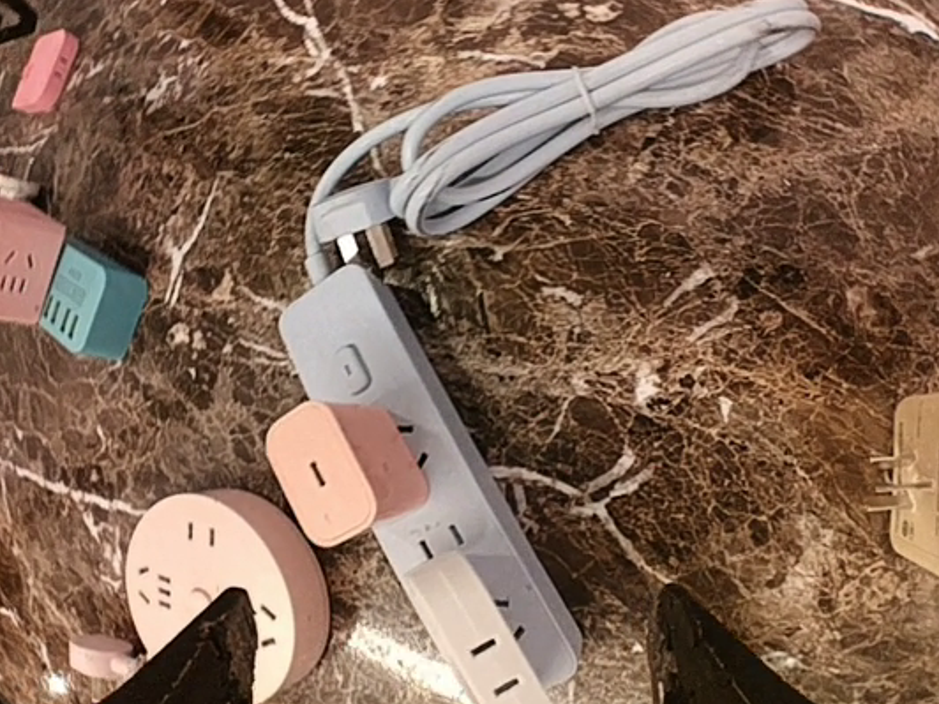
- Forward gap along the gripper's pointing direction between gripper tips and the socket near [452, 600]?
1. 1.0 inches 2. 1.4 inches
- 2.
